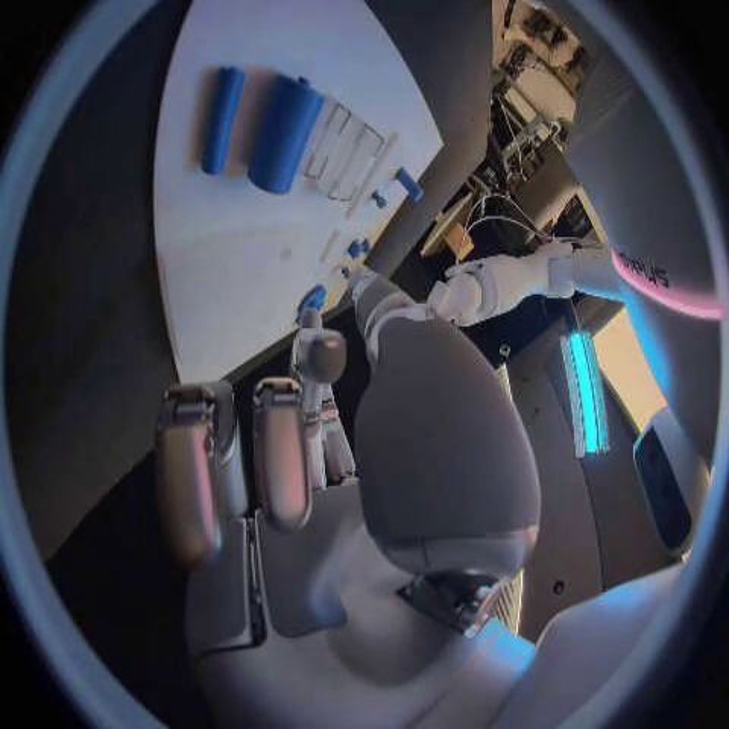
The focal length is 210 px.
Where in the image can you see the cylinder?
(284, 135)

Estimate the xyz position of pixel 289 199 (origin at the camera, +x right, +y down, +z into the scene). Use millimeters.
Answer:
(-66, -122, 161)

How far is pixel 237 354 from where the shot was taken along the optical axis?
0.292 metres

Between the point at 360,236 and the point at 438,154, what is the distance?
0.657ft

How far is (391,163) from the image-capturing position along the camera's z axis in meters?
0.220

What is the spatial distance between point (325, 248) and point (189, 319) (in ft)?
0.640

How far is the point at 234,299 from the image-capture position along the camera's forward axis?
200 millimetres

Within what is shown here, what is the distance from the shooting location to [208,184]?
3.65 inches

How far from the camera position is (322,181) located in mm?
157

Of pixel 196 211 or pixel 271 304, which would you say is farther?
pixel 271 304

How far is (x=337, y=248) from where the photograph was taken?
0.301 meters

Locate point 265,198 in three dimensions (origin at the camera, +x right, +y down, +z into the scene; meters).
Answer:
(-0.079, -0.110, 0.139)

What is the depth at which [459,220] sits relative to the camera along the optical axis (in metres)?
1.620

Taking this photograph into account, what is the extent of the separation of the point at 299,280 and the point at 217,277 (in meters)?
0.143

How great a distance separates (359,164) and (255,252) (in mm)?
125

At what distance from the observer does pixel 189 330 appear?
0.166m

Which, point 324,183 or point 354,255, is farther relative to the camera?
point 354,255
